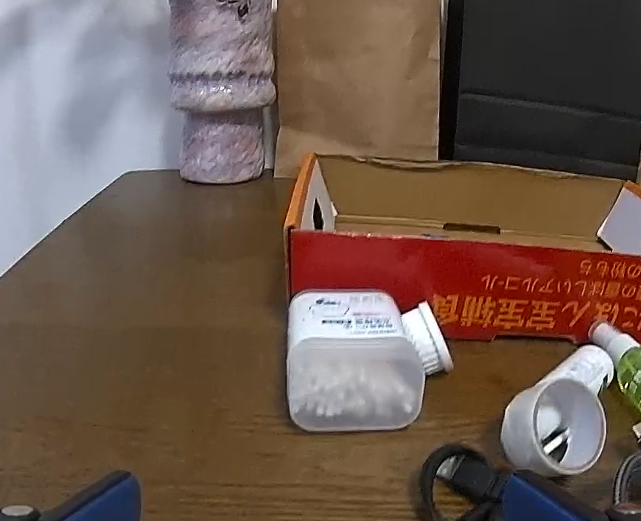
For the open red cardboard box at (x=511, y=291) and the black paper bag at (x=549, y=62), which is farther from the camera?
That's the black paper bag.
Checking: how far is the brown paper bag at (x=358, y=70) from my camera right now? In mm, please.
I'd say 689mm.
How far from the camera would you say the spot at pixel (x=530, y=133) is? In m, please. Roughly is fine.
I'd estimate 0.66m.
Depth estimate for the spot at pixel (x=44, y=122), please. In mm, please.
Estimated at 785mm.
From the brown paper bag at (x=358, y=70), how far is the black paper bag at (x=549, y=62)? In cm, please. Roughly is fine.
About 24cm.
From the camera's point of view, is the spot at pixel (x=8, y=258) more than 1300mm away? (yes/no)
no
